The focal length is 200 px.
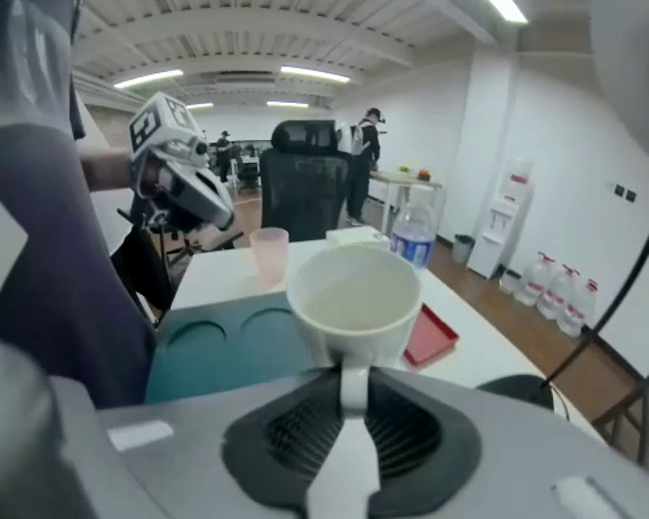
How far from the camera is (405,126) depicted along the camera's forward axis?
112.16 inches

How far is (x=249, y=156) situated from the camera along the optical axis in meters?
4.476

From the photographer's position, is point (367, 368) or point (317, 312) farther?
point (317, 312)

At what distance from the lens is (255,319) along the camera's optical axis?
257 millimetres

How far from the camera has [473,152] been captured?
1813 millimetres

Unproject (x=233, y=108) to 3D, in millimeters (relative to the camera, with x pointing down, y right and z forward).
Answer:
(-3675, -2335, 4219)

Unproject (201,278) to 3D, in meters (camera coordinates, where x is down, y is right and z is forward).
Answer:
(0.041, -0.291, 0.449)

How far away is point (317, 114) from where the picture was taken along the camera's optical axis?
4.766 metres

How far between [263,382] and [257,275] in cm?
30.6

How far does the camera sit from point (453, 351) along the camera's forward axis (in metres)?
0.273

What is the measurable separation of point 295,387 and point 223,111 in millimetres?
6060

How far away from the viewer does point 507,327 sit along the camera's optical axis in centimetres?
119.2

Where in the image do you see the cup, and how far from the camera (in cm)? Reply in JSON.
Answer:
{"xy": [353, 291], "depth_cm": 13.9}

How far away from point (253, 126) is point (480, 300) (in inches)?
229.73

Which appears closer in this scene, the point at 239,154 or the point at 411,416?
the point at 411,416

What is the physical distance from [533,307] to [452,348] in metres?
2.165

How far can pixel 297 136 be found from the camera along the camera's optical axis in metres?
0.916

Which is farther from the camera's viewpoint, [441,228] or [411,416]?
[441,228]
